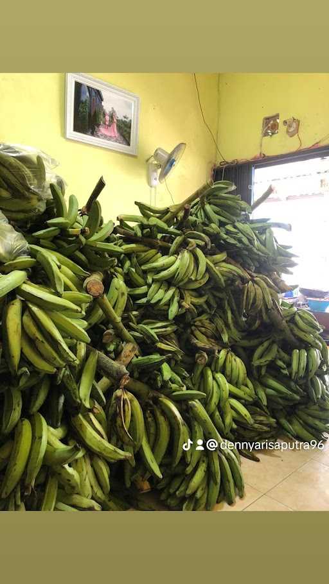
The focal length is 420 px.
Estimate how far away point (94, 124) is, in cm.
320.6
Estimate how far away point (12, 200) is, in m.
1.55
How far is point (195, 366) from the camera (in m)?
1.83
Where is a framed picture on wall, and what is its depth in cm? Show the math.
Position in the image: (101, 113)
Endpoints: (66, 84), (137, 144)
Size in the image = √((137 − 66)² + (144 − 84)²) = 93 px
Actual size ≈ 72.0 cm
Distance from the camera = focal length × actual size / size in the image = 420 × 72.0 / 93 = 325.2 cm
